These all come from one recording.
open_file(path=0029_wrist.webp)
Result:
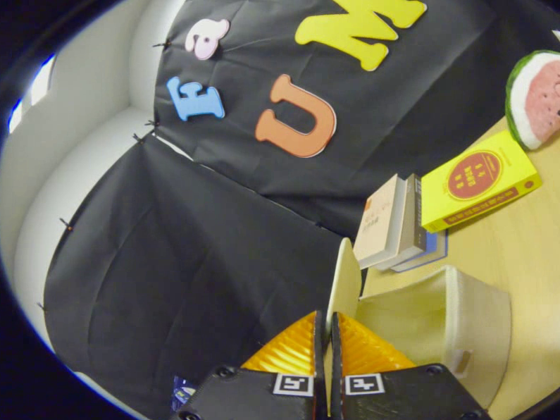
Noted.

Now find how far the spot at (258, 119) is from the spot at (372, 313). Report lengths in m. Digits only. 0.926
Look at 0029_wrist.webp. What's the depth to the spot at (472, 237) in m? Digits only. 0.329
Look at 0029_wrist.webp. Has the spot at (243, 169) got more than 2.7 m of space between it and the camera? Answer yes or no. no
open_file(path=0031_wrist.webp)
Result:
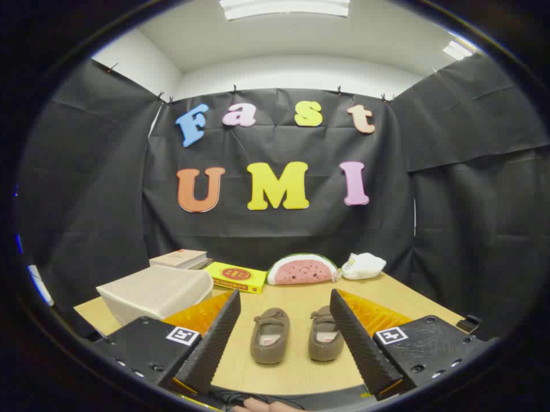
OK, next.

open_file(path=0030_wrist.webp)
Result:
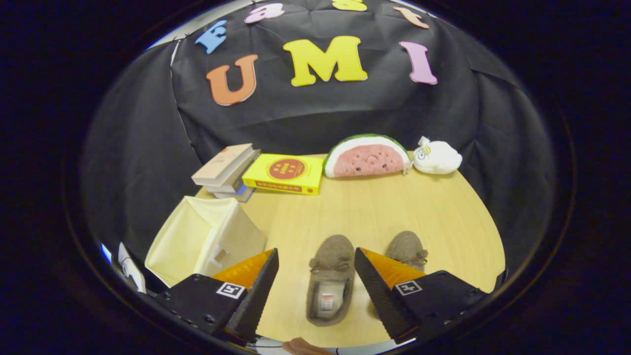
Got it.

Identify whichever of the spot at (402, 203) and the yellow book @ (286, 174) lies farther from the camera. yellow book @ (286, 174)
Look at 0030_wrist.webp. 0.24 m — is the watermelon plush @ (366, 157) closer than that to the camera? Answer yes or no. no
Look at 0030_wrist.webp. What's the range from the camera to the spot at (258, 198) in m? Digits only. 0.513
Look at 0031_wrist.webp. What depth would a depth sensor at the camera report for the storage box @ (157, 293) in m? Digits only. 0.280
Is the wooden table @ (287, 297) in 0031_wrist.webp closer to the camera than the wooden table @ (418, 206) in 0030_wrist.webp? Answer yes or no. no
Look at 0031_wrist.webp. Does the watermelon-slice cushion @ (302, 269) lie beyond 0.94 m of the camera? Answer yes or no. no
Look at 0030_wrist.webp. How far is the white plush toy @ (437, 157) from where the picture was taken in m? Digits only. 0.444
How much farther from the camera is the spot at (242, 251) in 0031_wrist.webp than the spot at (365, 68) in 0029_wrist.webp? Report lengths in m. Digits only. 0.510
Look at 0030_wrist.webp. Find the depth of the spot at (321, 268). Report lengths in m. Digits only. 0.226
